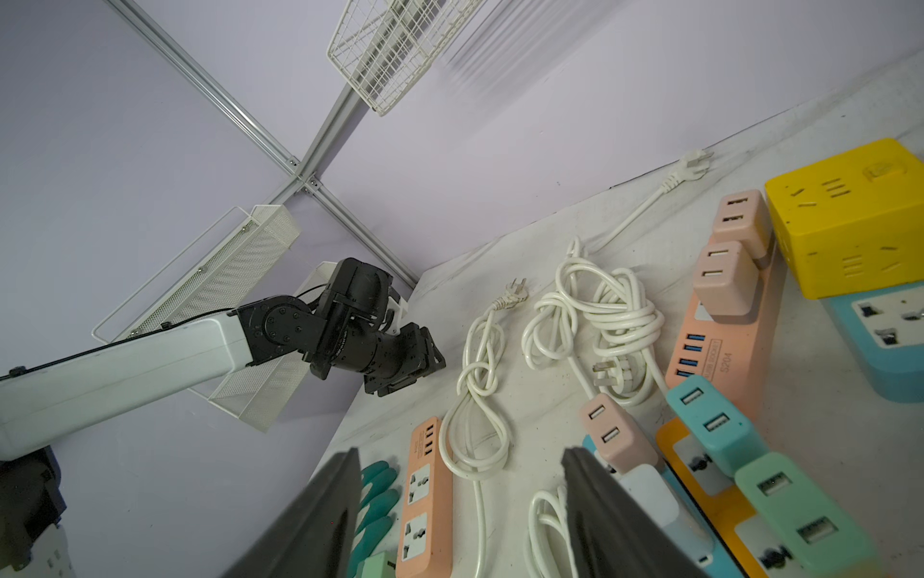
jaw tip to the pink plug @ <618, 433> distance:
162 millimeters
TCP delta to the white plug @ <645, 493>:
right 101 millimeters, down 85 millimeters, forward 47 millimeters
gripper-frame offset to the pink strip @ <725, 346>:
right 197 millimeters, down 58 millimeters, forward 133 millimeters
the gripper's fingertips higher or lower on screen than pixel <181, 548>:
higher
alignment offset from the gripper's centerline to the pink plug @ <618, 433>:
right 105 millimeters, down 89 millimeters
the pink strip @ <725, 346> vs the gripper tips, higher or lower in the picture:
higher
